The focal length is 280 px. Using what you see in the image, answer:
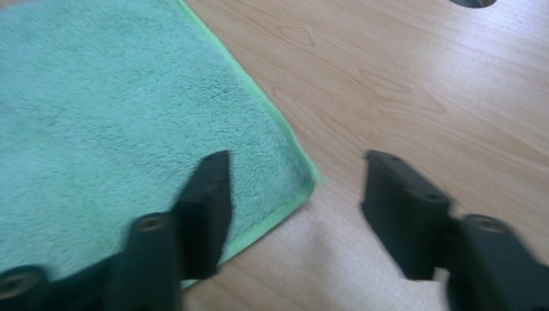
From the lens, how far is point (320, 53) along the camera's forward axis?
20.2cm

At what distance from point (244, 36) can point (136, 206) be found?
13.9cm

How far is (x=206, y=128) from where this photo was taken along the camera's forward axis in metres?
0.17

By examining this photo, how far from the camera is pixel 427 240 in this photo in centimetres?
7.1

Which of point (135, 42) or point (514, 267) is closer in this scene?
point (514, 267)

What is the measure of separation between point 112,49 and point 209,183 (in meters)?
0.18

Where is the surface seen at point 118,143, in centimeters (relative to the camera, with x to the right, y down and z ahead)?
(-9.3, -0.7, 16.8)

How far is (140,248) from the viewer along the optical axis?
61mm

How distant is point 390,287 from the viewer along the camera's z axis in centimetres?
13.7

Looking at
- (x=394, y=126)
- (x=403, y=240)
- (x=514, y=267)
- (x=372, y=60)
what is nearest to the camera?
(x=514, y=267)

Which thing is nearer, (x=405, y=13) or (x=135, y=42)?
(x=135, y=42)

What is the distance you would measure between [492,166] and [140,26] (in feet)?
0.83

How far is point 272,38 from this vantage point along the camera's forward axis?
207 mm

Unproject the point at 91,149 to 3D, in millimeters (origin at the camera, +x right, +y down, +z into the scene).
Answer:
(-109, -3, 167)

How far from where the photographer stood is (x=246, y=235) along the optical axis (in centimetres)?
14.6

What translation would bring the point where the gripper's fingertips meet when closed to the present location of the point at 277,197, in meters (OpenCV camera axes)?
(-0.007, 0.017, 0.043)

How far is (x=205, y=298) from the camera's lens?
0.13 metres

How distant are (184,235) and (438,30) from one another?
23.7cm

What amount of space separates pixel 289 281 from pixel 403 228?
0.08 m

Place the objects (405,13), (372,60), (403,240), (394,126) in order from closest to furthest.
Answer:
(403,240) → (394,126) → (372,60) → (405,13)

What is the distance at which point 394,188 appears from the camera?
8.1 cm

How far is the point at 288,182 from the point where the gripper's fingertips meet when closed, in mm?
48

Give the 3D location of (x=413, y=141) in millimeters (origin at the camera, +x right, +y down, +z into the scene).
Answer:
(86, -8, 172)

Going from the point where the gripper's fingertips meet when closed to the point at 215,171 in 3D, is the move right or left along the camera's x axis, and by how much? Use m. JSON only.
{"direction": "left", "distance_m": 0.027}

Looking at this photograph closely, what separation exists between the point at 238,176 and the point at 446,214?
0.11 metres

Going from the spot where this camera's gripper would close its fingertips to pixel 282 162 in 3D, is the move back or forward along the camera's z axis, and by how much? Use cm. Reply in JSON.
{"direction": "forward", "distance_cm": 5.1}

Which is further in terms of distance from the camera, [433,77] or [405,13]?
[405,13]
